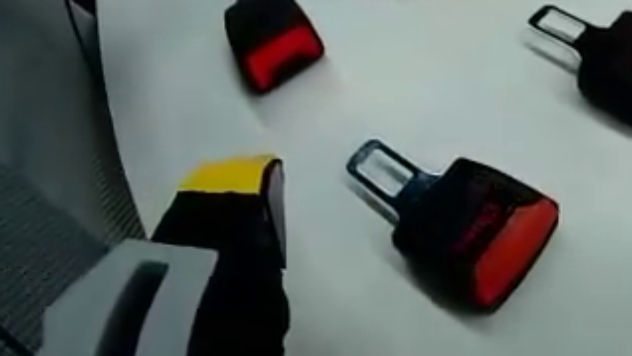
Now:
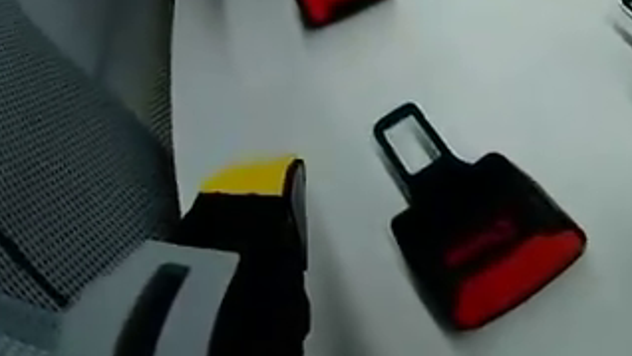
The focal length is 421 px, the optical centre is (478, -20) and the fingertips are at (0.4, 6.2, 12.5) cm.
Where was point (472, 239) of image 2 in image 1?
[468, 228]
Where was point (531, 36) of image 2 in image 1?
[458, 66]
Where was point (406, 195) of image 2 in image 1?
[391, 217]
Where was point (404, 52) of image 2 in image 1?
[350, 101]
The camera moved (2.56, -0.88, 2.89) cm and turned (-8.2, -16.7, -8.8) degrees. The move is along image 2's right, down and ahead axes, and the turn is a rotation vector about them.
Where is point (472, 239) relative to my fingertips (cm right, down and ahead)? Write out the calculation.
In image 1: (468, 228)
Lens distortion: large, but it mostly cancels out here
With the camera's turn undone = (468, 228) rotated by (8.2, 16.7, 8.8) degrees = (557, 162)
Shift in x = 557 - 472 = 85 px
Pixels from centre = 557 - 478 = 79 px
Depth = (focal length * move right - pixels from centre * move ahead) / shift = (421 * 2.56 - 79 * 2.89) / 85 = (1077.76 - 228.31) / 85 = 849.45 / 85 = 10.0 cm
Right of the camera ≈ -0.2 cm
Down from the camera ≈ 7.1 cm
Offset = (right, down, depth) - fingertips = (-0.2, 7.1, 10.0) - (0.4, 6.2, 12.5) = (-0.6, 0.9, -2.5) cm
If I closed now, would that point be between the fingertips? maybe
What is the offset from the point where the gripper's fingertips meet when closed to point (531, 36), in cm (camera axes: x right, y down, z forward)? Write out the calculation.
In image 1: (458, 66)
Lens distortion: small
With the camera's turn undone = (458, 66) rotated by (8.2, 16.7, 8.8) degrees = (573, 11)
Shift in x = 573 - 531 = 42 px
Pixels from centre = 573 - 478 = 95 px
Depth = (focal length * move right - pixels from centre * move ahead) / shift = (421 * 2.56 - 95 * 2.89) / 42 = (1077.76 - 274.55) / 42 = 803.21 / 42 = 19.1 cm
Right of the camera = (x - centre x) * depth / focal length = (531 - 478) * 19.1 / 421 = 2.4 cm
Down from the camera = (y - centre y) * depth / focal length = (36 - (-20)) * 19.1 / 421 = 2.5 cm
Offset = (right, down, depth) - fingertips = (2.4, 2.5, 19.1) - (0.4, 6.2, 12.5) = (2.0, -3.7, 6.6) cm
If I closed now, would that point be between the fingertips? no
